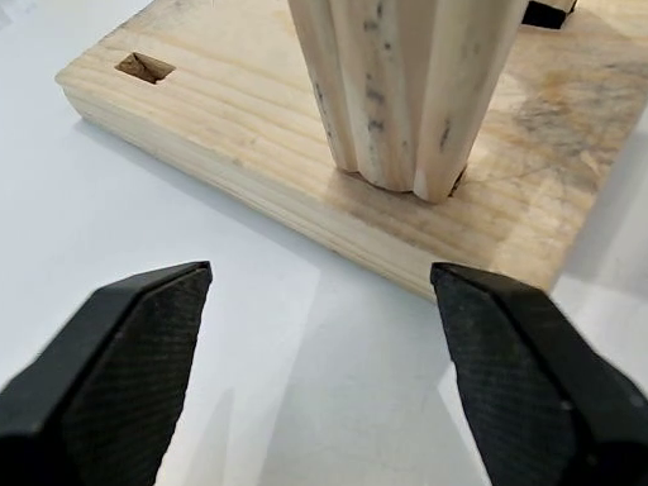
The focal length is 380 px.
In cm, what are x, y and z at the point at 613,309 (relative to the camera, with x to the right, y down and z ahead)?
(8.9, 2.1, 12.0)

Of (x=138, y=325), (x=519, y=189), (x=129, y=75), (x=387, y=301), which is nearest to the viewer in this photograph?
(x=138, y=325)

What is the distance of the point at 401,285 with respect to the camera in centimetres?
12.7

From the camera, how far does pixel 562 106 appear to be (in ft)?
0.412

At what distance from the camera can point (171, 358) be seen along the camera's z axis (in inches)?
3.07

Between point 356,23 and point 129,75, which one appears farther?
point 129,75

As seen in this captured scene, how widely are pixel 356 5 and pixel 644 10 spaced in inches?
5.50

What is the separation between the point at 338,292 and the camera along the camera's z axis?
13.5 cm

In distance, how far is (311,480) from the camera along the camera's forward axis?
10.7 centimetres

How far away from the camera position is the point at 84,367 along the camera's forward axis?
5.4 cm

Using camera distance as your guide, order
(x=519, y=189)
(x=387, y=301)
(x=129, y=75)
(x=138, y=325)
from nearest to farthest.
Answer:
(x=138, y=325) → (x=519, y=189) → (x=387, y=301) → (x=129, y=75)

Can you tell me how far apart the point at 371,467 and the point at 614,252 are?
0.104 meters

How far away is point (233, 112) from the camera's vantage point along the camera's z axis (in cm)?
15.2

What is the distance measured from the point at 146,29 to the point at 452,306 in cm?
21.5

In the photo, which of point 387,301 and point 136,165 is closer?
point 387,301

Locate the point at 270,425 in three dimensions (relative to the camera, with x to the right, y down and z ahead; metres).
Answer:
(-0.017, 0.057, 0.118)

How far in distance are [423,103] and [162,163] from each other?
140 mm

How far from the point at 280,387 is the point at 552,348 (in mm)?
87

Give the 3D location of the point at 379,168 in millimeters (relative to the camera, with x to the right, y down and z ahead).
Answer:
(16, -22, 114)

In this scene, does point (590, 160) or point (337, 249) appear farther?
point (337, 249)

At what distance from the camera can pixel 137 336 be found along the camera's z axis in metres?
0.064

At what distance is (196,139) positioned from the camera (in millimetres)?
150

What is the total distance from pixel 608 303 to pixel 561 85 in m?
0.073
